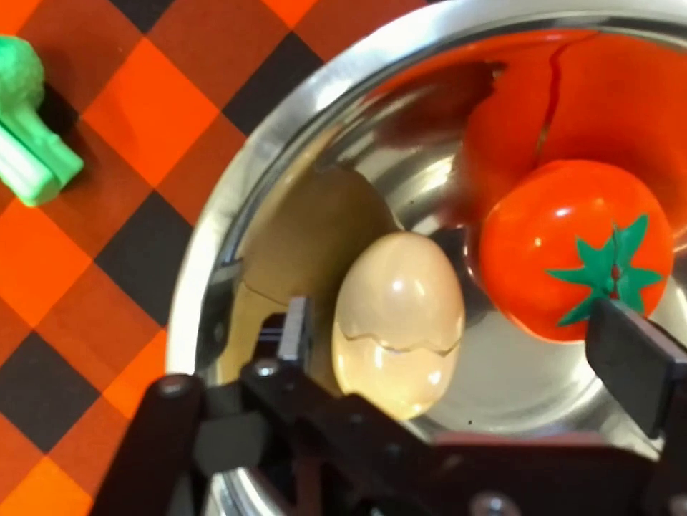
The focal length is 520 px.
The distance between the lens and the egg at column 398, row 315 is 6 inches.
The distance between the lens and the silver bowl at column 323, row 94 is 5 inches.
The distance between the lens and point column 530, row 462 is 4 inches.
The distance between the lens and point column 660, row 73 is 5 inches.
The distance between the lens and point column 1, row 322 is 9 inches.
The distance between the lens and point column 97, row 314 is 9 inches.
